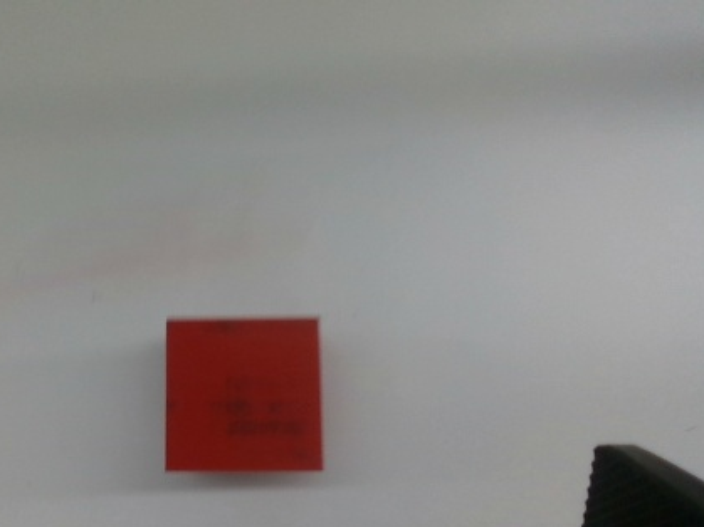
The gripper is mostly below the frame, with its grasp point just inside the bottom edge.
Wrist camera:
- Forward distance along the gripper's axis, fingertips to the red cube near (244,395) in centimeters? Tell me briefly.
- Something like 13.1 cm.
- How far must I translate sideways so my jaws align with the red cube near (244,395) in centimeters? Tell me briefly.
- Looks like 1.0 cm left.
